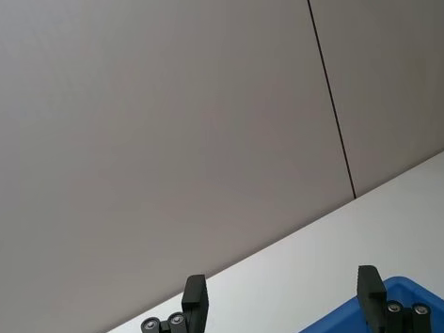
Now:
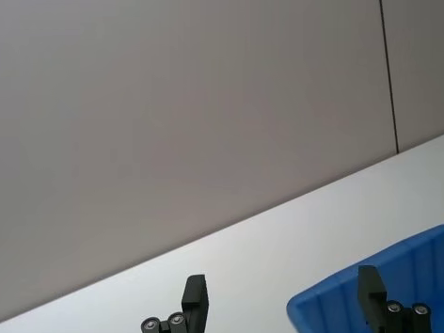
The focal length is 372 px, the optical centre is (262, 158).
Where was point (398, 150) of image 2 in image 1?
[355, 195]
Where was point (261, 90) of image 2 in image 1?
[207, 151]
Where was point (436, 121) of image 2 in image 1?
[385, 166]
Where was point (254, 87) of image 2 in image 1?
[200, 149]
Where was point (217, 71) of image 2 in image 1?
[161, 136]
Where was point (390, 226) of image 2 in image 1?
[347, 279]
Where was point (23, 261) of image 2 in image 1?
out of view
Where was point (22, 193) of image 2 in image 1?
out of view
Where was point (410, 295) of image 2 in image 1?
out of view
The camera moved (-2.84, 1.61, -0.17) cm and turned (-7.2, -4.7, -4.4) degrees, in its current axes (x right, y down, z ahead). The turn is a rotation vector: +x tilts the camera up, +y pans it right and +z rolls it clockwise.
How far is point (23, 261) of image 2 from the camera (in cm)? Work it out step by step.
Match in image 1: out of view, so can't triangulate
Depth by eye ≈ 46.0 cm
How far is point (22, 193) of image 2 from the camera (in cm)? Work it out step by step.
Match in image 1: out of view, so can't triangulate
Depth by eye ≈ 43.9 cm
